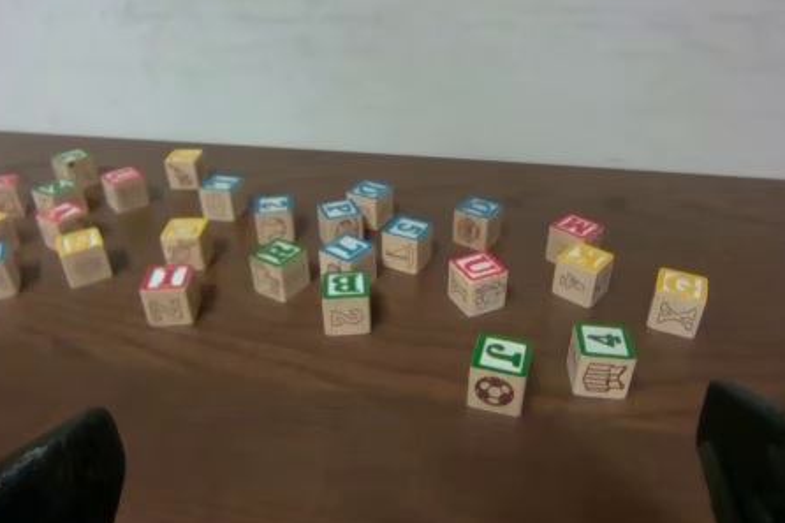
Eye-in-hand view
Does the yellow block at pixel (687,286) appear to the left or to the right of the yellow-topped cube at pixel (185,236) in the frame?
right
Advancing 24 cm: do the gripper fingertips pass the yellow-topped cube at pixel (185,236)?
No
